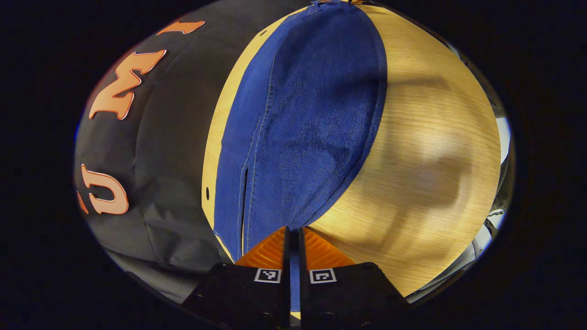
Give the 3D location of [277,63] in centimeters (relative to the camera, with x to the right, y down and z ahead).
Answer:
(-2.7, -21.8, 20.4)

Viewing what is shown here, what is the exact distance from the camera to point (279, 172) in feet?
0.64

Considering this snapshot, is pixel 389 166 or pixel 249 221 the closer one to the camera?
pixel 389 166

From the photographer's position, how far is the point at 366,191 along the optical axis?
11.6 centimetres

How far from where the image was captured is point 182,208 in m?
0.56

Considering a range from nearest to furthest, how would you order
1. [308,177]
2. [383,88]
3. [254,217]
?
[383,88]
[308,177]
[254,217]

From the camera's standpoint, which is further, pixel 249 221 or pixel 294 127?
pixel 249 221

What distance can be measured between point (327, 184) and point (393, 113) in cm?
10.0

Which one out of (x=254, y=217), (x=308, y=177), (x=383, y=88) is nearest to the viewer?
(x=383, y=88)

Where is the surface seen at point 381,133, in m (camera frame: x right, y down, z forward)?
(0.077, -0.034, 0.107)

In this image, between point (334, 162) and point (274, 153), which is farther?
point (274, 153)

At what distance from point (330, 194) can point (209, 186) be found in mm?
514

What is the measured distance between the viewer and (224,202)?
1.145 feet

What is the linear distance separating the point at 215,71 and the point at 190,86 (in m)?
0.16

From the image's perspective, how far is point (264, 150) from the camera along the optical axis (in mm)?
220

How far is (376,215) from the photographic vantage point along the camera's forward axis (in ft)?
0.35

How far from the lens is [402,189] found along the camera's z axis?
93 millimetres

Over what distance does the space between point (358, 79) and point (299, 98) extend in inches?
3.32

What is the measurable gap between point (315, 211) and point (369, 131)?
106mm

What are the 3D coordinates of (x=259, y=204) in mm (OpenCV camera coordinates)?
(-52, 67, 225)

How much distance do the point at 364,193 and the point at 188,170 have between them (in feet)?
2.33

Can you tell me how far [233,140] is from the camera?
1.051 feet

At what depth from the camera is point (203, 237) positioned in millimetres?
613
